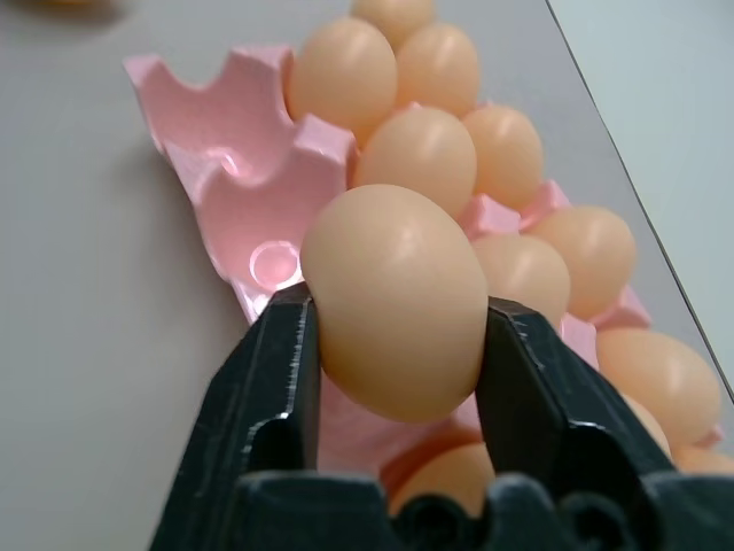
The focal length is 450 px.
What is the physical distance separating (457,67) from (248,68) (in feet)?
0.269

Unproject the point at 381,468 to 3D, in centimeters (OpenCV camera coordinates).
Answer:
(0.5, 4.7, 10.8)

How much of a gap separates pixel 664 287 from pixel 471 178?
6.58 inches

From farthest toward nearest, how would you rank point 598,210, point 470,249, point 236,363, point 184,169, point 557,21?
1. point 557,21
2. point 598,210
3. point 184,169
4. point 470,249
5. point 236,363

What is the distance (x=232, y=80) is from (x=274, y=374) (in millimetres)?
127

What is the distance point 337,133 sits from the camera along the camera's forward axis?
148mm

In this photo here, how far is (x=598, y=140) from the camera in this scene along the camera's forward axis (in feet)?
0.970

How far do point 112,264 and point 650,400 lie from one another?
0.172 m

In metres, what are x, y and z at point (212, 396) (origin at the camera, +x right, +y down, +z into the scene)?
(-0.022, 0.018, 0.065)

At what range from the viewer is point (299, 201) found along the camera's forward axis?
0.144 meters

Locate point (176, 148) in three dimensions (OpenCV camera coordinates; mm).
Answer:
(-52, -35, 125)

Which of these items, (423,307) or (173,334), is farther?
(173,334)

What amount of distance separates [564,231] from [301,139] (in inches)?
3.80

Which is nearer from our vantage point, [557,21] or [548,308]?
[548,308]

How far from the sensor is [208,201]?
4.92 inches

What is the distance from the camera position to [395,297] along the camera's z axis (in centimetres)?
8.2

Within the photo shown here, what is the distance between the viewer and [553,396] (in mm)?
65

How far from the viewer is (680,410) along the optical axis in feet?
0.470

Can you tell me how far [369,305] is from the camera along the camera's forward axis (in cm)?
8.3

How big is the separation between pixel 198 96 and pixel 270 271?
0.225 ft

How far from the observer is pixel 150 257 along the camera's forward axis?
0.464ft

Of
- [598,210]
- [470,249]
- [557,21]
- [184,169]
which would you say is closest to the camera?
[470,249]

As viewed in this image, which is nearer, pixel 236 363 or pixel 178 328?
pixel 236 363
